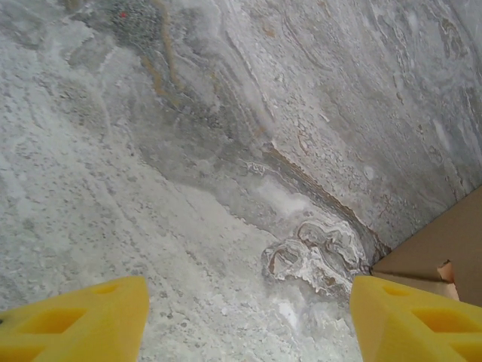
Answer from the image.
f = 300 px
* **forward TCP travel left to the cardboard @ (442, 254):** 2.2 inches.
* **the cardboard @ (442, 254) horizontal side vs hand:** Right.
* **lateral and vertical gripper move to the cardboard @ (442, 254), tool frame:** 4.0 inches to the right, 1.2 inches down.
